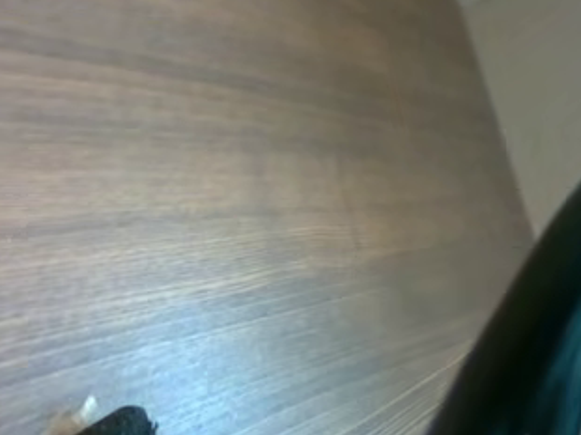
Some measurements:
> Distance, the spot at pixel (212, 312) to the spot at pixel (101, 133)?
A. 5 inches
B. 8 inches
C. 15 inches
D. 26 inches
A
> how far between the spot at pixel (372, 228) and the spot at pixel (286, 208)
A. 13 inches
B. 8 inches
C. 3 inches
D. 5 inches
D
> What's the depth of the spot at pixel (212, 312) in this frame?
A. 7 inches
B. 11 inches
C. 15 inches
C
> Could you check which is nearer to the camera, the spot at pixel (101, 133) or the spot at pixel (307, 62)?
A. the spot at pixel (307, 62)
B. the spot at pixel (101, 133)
B
